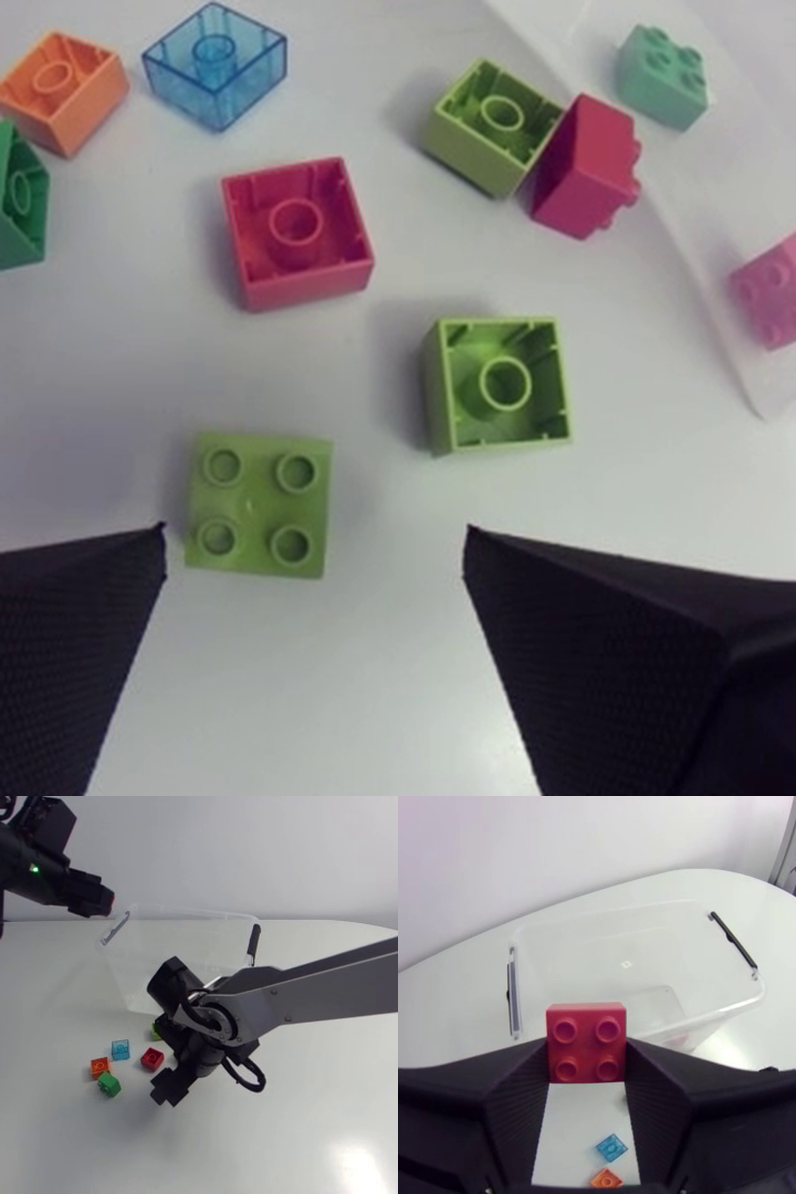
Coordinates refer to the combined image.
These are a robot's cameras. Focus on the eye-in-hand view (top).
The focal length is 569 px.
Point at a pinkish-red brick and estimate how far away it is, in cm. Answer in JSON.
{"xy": [297, 230], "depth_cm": 14.2}
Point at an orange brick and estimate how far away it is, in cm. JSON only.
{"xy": [56, 88], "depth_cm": 13.9}
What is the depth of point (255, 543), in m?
0.123
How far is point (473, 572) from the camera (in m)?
0.105
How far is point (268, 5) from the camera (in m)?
0.174
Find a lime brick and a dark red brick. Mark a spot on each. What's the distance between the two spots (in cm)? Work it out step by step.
Lime brick: pixel (263, 502), depth ≈ 12.5 cm
Dark red brick: pixel (582, 165), depth ≈ 13.2 cm
Difference across the image ≈ 11.9 cm
Depth difference = 13.2 − 12.5 = 0.7 cm
Distance = √(difference across the image² + depth difference²) = √(11.9² + 0.7²) = 11.9 cm
